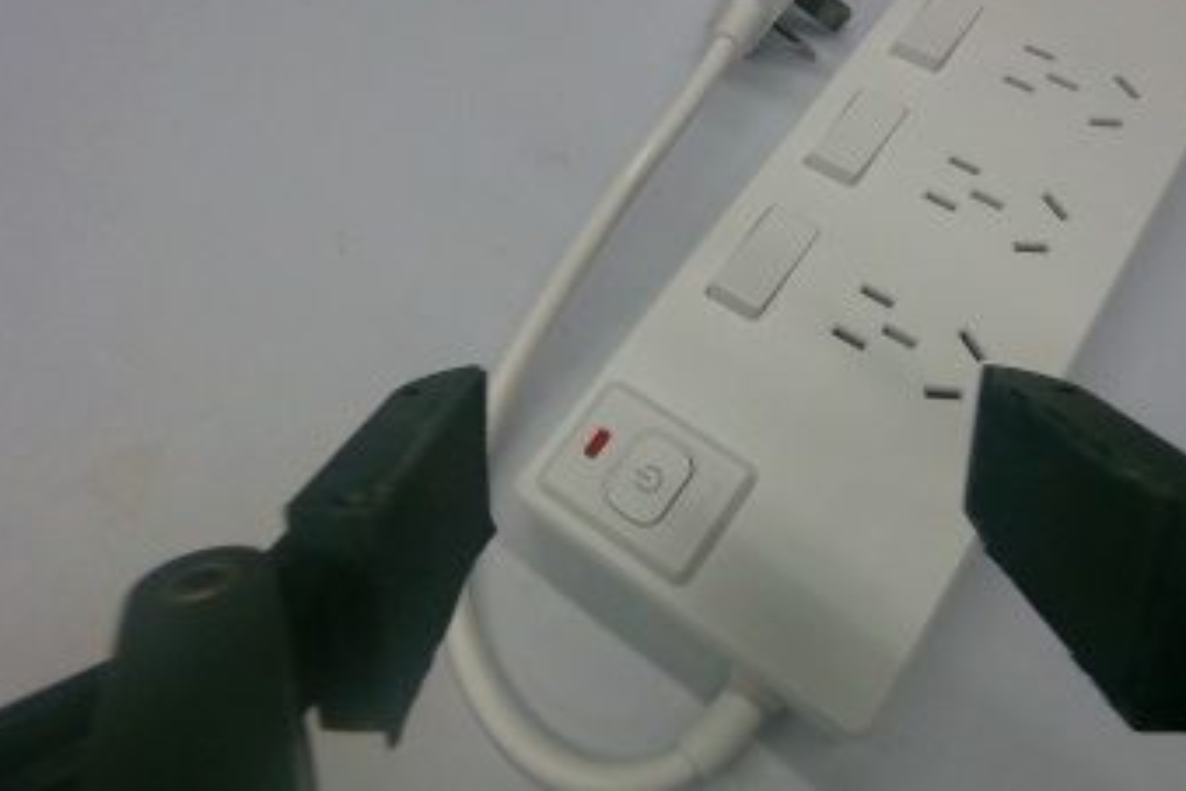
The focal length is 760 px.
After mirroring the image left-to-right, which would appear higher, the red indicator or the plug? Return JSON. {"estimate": "the plug"}
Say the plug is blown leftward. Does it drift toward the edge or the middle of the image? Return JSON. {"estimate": "the middle"}
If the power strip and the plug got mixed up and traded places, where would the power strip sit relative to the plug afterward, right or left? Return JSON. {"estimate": "left"}
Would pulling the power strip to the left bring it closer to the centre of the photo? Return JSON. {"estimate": "yes"}
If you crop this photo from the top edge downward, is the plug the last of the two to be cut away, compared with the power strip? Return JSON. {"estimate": "no"}
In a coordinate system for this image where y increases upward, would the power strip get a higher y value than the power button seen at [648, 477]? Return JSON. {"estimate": "yes"}
